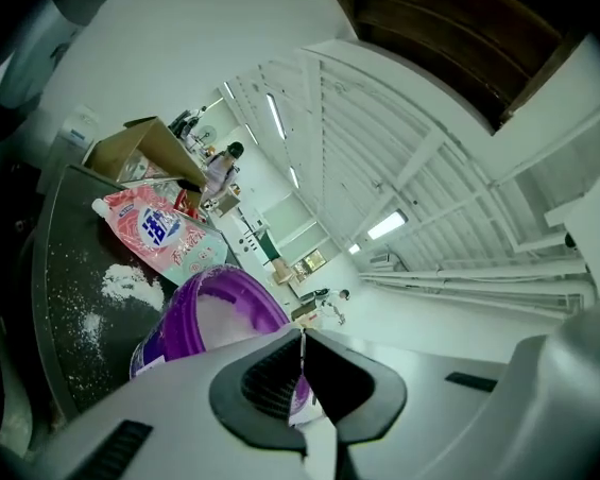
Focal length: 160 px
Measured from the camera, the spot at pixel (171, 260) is 0.8ft away.
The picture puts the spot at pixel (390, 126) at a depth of 4.7ft.
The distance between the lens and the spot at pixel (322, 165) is 11.7ft.
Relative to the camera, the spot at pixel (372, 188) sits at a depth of 8.4ft.
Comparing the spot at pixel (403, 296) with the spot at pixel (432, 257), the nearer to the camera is the spot at pixel (432, 257).
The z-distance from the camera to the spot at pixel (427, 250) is 6.8ft.
